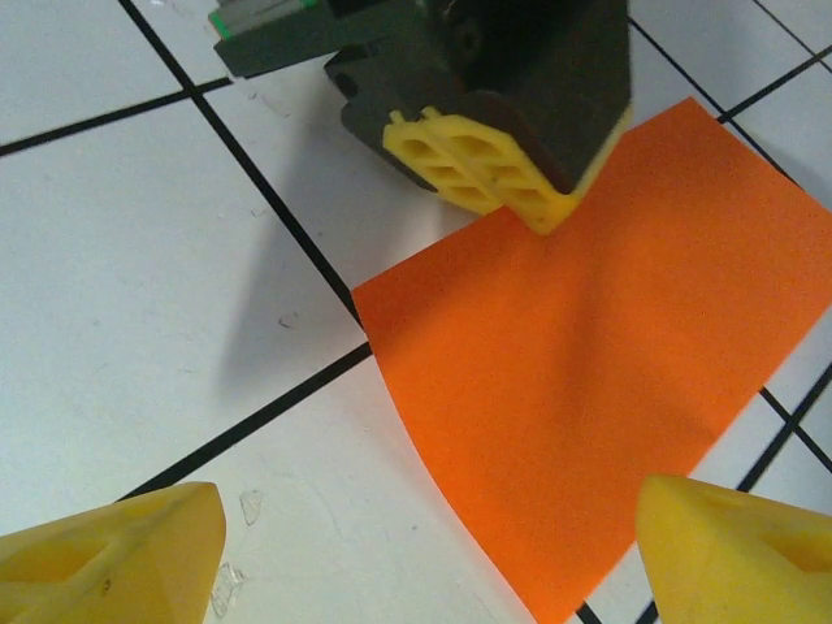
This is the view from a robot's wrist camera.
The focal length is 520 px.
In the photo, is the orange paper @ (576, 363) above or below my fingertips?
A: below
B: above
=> B: above
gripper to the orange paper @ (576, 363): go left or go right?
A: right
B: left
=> A: right
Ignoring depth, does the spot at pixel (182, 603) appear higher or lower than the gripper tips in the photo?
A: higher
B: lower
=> B: lower
